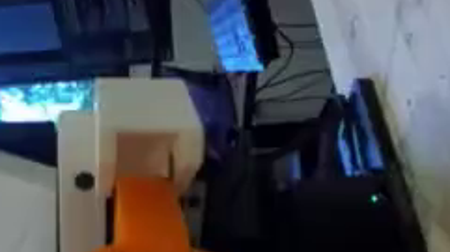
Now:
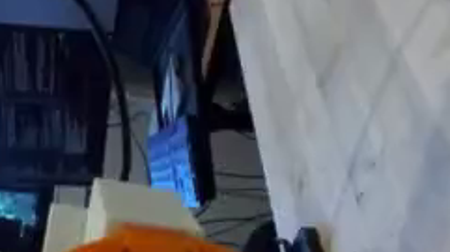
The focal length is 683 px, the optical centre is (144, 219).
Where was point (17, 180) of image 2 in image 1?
[91, 66]
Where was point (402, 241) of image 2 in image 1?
out of view
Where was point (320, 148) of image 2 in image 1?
out of view
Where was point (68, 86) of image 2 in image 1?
out of view
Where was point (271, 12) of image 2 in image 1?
out of view
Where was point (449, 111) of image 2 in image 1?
out of view
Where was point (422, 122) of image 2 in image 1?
out of view
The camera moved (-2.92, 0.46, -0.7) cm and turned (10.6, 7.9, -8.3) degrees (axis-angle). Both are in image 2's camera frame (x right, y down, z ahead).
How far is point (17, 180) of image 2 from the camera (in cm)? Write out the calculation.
Match in image 1: (91, 66)
Lens distortion: small
Corrected for the turn = (91, 66) rotated by (-10.6, -7.9, 8.3) degrees = (11, 180)
Parallax in x = 11 − 17 = -6 px, too small to triangulate
Depth ≈ 220.7 cm
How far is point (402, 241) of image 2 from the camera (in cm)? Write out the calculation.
Match in image 1: out of view, so can't triangulate
Depth ≈ 35.5 cm
